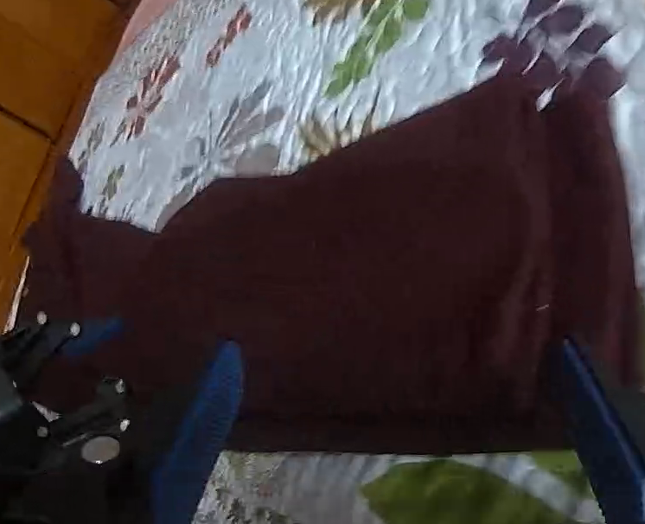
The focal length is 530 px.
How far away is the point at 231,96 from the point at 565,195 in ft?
1.083

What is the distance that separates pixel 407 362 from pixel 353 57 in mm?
214

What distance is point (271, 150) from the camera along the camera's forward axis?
13.71 inches

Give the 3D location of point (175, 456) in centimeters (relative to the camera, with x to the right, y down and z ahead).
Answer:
(-2.5, 3.2, 8.1)

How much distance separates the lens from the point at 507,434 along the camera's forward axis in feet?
0.505

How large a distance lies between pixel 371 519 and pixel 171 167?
37.8 cm

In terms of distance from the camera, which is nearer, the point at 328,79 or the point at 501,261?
the point at 501,261

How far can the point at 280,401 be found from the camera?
234 mm

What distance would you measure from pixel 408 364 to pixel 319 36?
273 mm

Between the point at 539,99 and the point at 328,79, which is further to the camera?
the point at 328,79

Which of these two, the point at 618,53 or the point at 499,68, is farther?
the point at 499,68

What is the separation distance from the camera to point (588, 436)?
0.283 feet

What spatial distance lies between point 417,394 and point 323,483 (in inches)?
2.34

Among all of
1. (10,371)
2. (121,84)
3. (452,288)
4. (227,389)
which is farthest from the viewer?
(121,84)

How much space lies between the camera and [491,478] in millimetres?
152

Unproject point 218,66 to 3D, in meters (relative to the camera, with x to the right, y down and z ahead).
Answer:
(-0.105, -0.187, 0.487)

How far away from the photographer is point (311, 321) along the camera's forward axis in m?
0.236

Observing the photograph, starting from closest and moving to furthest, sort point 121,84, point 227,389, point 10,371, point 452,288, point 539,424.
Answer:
point 227,389 → point 539,424 → point 452,288 → point 10,371 → point 121,84

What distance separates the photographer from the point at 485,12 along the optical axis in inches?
9.77

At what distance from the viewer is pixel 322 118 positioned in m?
0.317

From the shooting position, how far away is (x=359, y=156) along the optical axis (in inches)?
10.22

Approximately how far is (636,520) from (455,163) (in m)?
0.167

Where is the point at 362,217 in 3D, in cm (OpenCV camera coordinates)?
(1.8, -2.0, 24.1)
